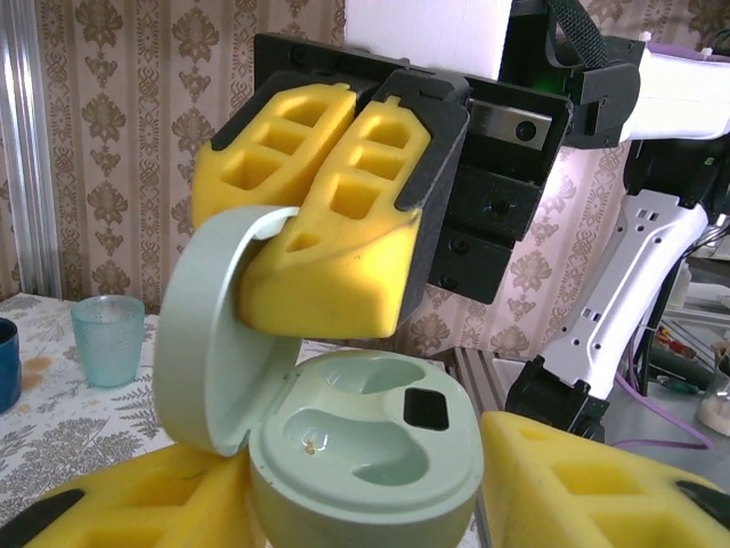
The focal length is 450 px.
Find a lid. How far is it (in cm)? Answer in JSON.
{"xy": [201, 379], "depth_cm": 6.3}
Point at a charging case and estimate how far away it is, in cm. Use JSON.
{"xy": [361, 438], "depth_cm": 7.5}
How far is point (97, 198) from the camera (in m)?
0.724
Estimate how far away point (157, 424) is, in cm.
49.6
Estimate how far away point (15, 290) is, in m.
0.735
